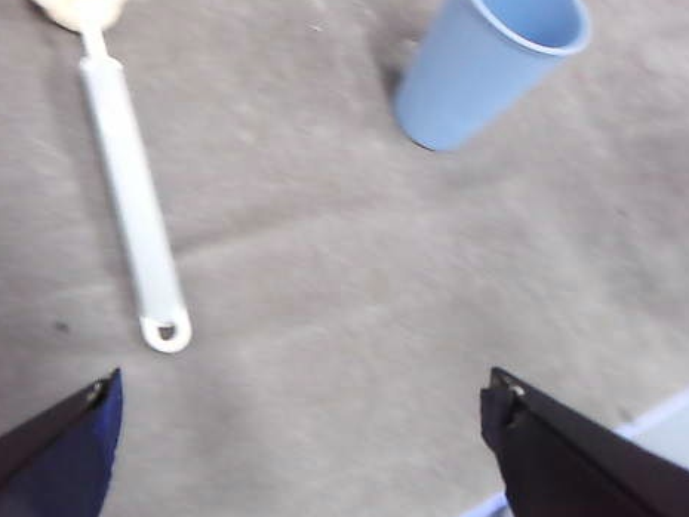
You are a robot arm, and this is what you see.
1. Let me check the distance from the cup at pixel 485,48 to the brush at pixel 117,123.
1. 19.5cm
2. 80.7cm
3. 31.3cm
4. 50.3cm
1.
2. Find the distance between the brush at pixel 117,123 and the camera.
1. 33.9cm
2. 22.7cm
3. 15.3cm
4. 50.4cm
1.
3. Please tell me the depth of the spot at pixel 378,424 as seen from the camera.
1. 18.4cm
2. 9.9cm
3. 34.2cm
3.
